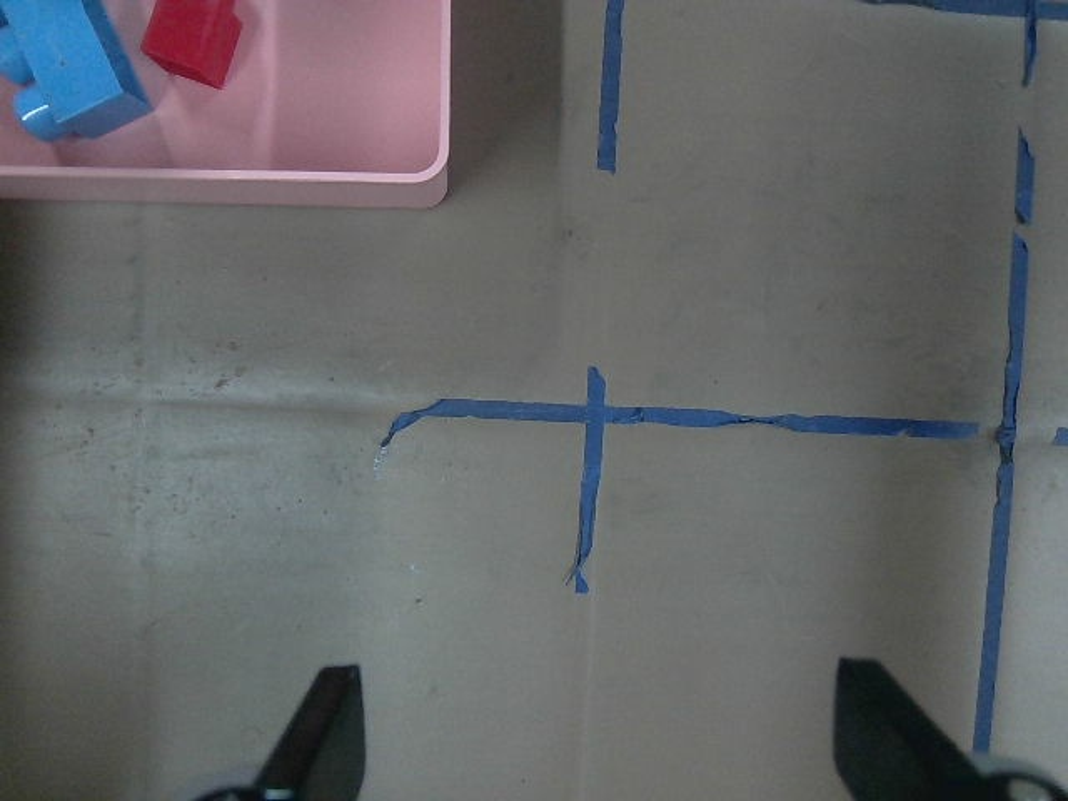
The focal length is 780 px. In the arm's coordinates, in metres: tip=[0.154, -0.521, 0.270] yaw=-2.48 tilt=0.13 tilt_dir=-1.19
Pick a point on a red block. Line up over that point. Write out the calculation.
Red block: pixel (191, 37)
Where the gripper would land: (543, 512)
Gap right in the image ~ -0.169 m
Gap up in the image ~ 0.245 m
Image right, in the arm's axes = (cos(yaw), sin(yaw)) = (cos(-2.48), sin(-2.48)) = (-0.789, -0.614)
Image up, in the arm's axes = (-sin(yaw), cos(yaw)) = (0.614, -0.789)
Move = gap right * image right + gap up * image up = -0.169 * (-0.789, -0.614) + 0.245 * (0.614, -0.789) = (0.284, -0.090) m
Goal = tip + move = (0.154, -0.521) + (0.284, -0.090) = (0.438, -0.611) m
Distance to move = sqrt(0.284**2 + (-0.090)**2) = 0.298 m
Lined up before moving (within 0.02 m)? 0.298 >= 0.02, so no
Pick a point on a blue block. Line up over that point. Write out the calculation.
Blue block: pixel (60, 49)
Where the gripper would land: (543, 512)
Gap right in the image ~ -0.231 m
Gap up in the image ~ 0.240 m
Image right, in the arm's axes = (cos(yaw), sin(yaw)) = (cos(-2.48), sin(-2.48)) = (-0.789, -0.614)
Image up, in the arm's axes = (-sin(yaw), cos(yaw)) = (0.614, -0.789)
Move = gap right * image right + gap up * image up = -0.231 * (-0.789, -0.614) + 0.240 * (0.614, -0.789) = (0.330, -0.048) m
Goal = tip + move = (0.154, -0.521) + (0.330, -0.048) = (0.484, -0.569) m
Distance to move = sqrt(0.330**2 + (-0.048)**2) = 0.333 m
Lined up before moving (within 0.02 m)? 0.333 >= 0.02, so no
